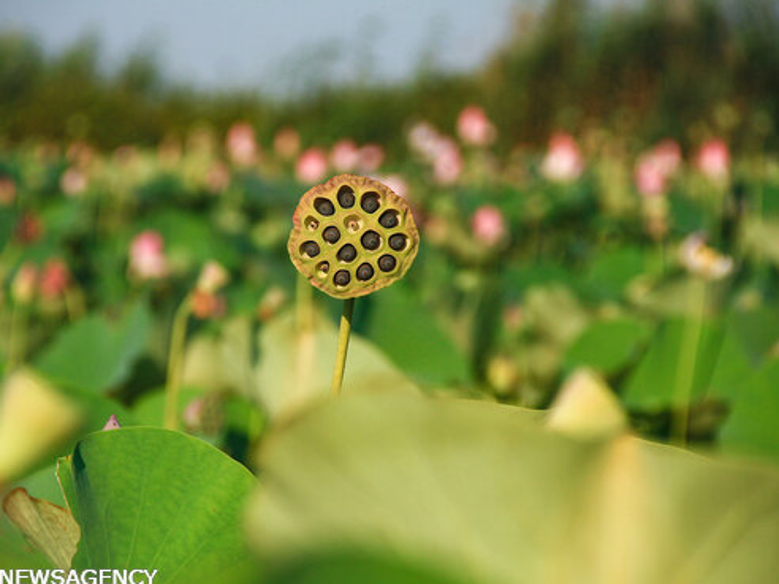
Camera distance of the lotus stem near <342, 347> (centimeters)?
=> 99.2 centimetres
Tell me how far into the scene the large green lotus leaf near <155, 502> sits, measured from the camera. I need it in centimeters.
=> 97.5 centimetres
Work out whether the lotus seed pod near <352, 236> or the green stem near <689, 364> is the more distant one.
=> the green stem
